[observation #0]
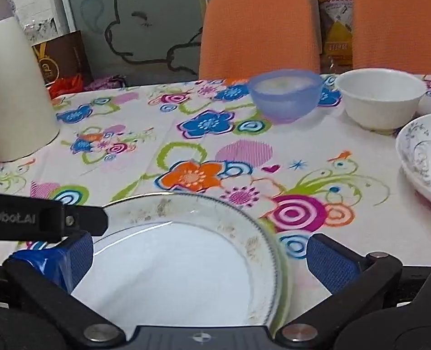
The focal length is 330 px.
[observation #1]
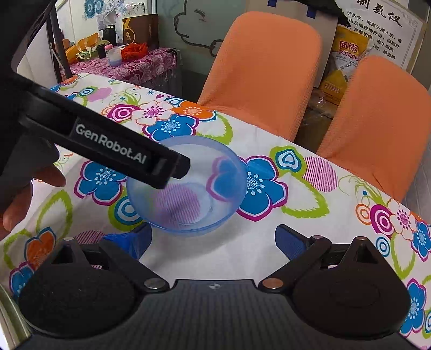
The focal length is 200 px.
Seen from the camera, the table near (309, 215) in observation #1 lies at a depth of 19.4 cm.
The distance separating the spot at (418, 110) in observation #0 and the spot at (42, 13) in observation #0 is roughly 198.6 cm.
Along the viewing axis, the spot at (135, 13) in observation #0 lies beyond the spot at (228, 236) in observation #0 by 128.3 cm.
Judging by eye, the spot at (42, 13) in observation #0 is 163.6 cm from the camera.
